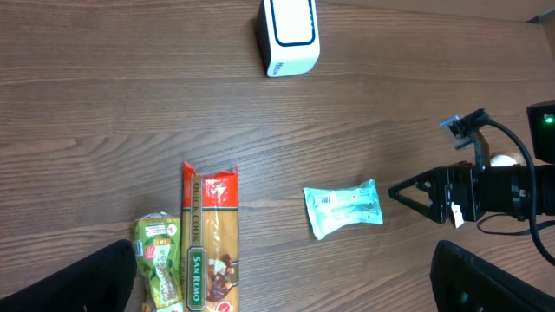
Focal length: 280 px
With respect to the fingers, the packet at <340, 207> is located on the right.
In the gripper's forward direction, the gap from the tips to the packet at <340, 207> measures 13 in.
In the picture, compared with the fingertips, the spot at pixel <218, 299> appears lower.
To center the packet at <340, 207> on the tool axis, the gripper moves 4 in right and 8 in down.
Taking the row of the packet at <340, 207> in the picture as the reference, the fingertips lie below it.
